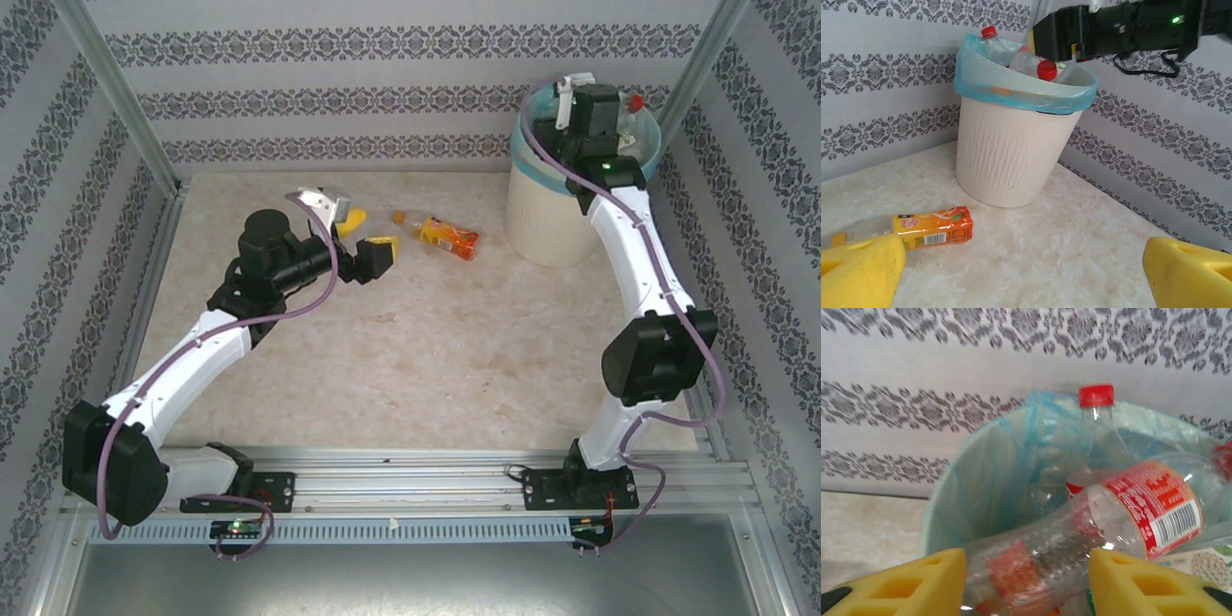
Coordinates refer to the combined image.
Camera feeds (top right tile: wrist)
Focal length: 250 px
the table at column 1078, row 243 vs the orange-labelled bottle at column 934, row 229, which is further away The table
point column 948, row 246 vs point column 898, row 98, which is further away Point column 898, row 98
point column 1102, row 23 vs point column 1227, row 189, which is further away Point column 1227, row 189
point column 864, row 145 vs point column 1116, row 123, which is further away Point column 1116, row 123
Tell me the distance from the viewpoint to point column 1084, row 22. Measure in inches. Approx. 12.1 inches
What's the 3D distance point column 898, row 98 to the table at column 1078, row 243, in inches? Approx. 19.5 inches
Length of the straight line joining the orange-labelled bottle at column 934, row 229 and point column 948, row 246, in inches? Approx. 2.5 inches
